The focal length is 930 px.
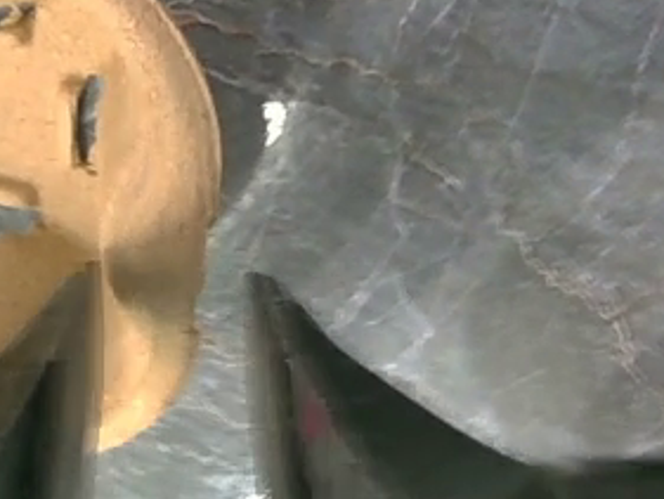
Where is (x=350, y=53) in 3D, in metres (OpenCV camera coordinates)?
(0.003, -0.036, 0.169)

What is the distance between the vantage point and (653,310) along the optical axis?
7.62 inches

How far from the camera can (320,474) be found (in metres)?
0.08

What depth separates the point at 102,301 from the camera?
0.14 m

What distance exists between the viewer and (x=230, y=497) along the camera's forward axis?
0.23m

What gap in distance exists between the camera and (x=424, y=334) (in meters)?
0.20

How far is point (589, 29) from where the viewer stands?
6.45 inches

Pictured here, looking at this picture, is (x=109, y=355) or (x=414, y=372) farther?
(x=414, y=372)

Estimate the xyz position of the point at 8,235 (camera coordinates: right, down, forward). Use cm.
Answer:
(-6.2, -0.2, 17.2)

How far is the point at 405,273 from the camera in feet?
0.63

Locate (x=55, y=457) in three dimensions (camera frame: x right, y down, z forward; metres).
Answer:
(-0.027, 0.020, 0.089)

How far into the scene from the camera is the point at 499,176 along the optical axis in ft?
0.59

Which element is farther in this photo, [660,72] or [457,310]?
[457,310]

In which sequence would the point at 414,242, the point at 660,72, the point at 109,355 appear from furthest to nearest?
the point at 414,242
the point at 660,72
the point at 109,355

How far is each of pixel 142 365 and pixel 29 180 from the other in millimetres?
44

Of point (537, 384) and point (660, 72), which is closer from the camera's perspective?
point (660, 72)

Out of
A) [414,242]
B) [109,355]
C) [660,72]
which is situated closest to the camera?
[109,355]

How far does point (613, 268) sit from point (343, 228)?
52 mm

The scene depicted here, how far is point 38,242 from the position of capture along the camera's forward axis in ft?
0.55

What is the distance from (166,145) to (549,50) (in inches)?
3.04

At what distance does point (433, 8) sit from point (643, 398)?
95mm

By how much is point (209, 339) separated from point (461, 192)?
65mm

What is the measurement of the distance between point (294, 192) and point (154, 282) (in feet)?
0.19
